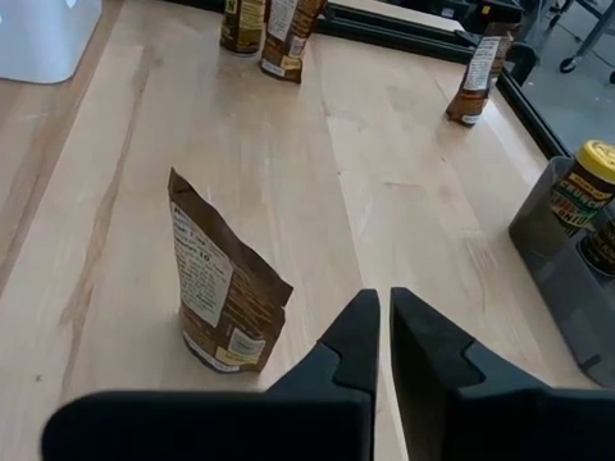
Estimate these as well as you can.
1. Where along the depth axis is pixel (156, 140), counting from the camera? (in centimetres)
Approximately 38.0 cm.
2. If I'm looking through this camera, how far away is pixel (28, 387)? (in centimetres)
Approximately 23.2 cm.
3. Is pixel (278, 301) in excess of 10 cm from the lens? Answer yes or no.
Yes.
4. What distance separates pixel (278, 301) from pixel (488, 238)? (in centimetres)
Just about 28.7 cm.
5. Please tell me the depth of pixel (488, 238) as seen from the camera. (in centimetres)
That's 39.4 cm.
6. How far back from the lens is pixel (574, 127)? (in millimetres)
The camera is 2562 mm from pixel (574, 127).
